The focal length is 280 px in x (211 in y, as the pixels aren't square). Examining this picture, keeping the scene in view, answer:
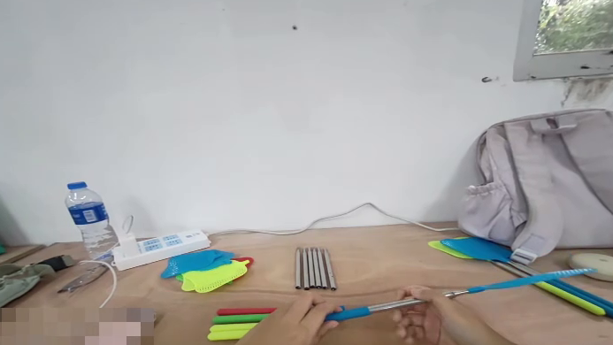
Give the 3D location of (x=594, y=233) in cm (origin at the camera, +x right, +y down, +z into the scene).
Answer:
(55.5, 15.8, 55.6)

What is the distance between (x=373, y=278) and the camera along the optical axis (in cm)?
47.1

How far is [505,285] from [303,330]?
0.828 feet

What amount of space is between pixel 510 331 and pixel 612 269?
0.26 meters

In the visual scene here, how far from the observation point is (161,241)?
0.63 m

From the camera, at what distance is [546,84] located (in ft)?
2.27

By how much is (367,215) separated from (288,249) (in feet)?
0.79

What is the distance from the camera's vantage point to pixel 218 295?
1.423ft

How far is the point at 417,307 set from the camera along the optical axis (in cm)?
32.9

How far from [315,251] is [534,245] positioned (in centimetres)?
39.4

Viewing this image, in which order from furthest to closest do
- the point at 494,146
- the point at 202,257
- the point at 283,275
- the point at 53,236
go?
1. the point at 53,236
2. the point at 494,146
3. the point at 202,257
4. the point at 283,275

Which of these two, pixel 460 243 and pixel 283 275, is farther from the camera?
pixel 460 243

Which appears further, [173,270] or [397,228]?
[397,228]

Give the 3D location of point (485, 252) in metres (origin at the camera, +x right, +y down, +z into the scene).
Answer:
(0.344, 0.207, 0.540)

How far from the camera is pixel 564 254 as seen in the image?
1.690ft

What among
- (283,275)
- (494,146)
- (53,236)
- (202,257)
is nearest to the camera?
(283,275)

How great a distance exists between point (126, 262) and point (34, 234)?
41.1 cm

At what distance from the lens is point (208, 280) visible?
46.4 cm

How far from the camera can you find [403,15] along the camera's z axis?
24.82 inches

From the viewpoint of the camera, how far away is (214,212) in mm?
724

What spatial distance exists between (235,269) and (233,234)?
0.22m

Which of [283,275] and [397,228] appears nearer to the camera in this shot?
[283,275]

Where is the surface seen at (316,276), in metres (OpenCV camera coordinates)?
(0.017, 0.245, 0.480)
